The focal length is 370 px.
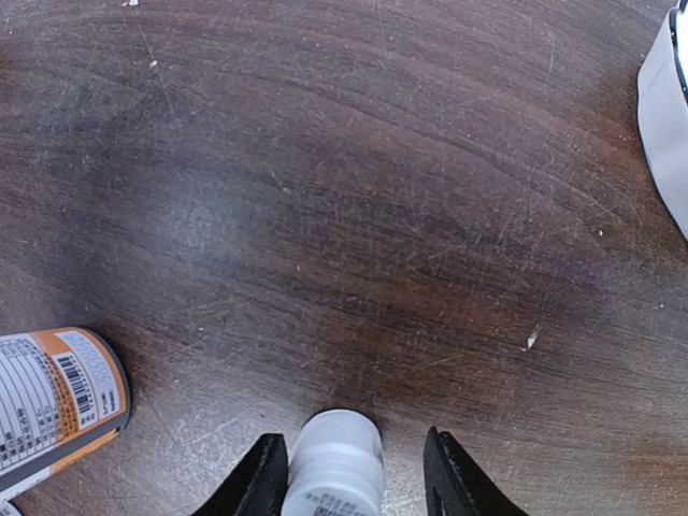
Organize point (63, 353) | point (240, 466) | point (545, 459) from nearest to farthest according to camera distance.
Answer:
1. point (240, 466)
2. point (63, 353)
3. point (545, 459)

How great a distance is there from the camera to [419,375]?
0.124 metres

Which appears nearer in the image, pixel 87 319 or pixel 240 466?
pixel 240 466

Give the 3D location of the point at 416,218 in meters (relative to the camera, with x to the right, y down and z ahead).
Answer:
(0.024, -0.013, 0.128)

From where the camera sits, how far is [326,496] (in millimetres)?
73

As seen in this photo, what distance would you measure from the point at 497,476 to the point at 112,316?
0.563 ft

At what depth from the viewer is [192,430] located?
4.94 inches

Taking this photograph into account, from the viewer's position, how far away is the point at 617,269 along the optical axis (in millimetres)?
124

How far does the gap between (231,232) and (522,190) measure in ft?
0.364

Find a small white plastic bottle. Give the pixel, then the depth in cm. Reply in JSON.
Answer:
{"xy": [335, 474], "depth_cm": 8.0}

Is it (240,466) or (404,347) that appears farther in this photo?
(404,347)

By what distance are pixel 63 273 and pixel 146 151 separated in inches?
2.72

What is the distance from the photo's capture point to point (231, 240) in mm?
130

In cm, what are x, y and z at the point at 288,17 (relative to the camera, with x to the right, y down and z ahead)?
(-2.7, -10.4, 13.5)

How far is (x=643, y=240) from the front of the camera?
0.124m

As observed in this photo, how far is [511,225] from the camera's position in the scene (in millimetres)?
126

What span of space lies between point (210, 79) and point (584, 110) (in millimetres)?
162

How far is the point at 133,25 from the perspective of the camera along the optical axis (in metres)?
0.139
